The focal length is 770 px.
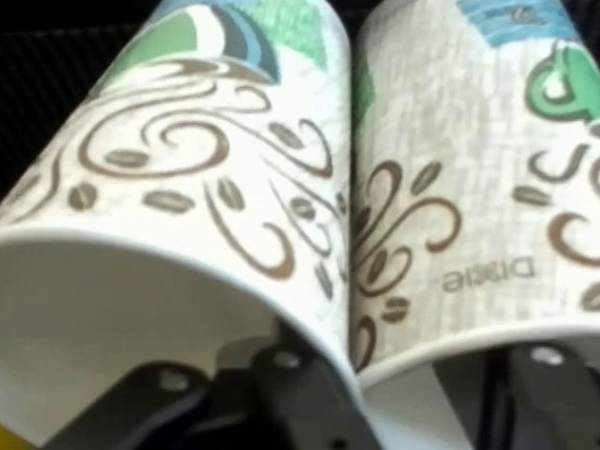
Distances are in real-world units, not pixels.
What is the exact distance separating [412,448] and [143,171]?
0.094m

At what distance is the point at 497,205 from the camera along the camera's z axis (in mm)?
160

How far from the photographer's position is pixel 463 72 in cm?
18.3

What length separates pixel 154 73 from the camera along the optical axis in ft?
0.517

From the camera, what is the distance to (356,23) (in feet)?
0.734

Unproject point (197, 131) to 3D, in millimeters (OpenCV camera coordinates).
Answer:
(-19, -18, 143)

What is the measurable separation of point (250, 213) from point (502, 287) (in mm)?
50

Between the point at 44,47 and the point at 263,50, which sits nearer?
the point at 263,50

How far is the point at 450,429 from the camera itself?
183 mm

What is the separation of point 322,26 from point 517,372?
10.9cm

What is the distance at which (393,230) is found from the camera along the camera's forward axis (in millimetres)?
170

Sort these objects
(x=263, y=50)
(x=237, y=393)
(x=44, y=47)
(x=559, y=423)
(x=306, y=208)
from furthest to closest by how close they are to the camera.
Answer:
1. (x=44, y=47)
2. (x=263, y=50)
3. (x=306, y=208)
4. (x=237, y=393)
5. (x=559, y=423)

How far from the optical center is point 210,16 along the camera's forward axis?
0.176 metres

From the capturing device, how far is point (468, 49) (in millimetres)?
187

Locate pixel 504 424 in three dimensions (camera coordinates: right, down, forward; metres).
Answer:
(0.034, 0.033, 0.132)

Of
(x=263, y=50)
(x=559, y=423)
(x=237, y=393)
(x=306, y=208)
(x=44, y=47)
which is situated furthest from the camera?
(x=44, y=47)

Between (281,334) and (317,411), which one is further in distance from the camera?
(281,334)

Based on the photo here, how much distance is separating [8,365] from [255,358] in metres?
0.062

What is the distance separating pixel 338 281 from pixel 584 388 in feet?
0.153

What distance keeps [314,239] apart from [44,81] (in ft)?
0.442

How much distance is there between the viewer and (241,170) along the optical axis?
0.460 ft

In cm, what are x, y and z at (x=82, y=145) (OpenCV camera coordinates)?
(-4.1, -1.5, 14.2)

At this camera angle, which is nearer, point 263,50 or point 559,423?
point 559,423
